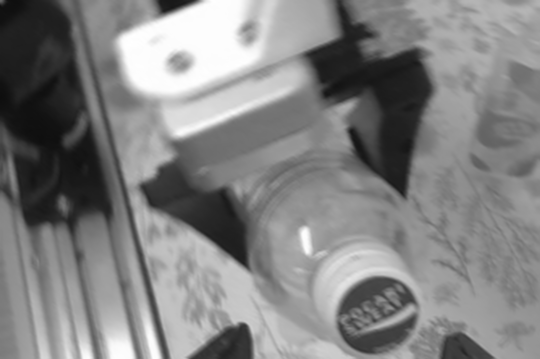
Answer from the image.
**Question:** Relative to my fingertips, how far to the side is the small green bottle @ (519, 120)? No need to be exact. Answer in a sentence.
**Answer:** It's 0.12 m right.

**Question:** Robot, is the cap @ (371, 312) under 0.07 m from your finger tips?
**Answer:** Yes.

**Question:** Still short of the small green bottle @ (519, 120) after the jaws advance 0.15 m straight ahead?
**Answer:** Yes.

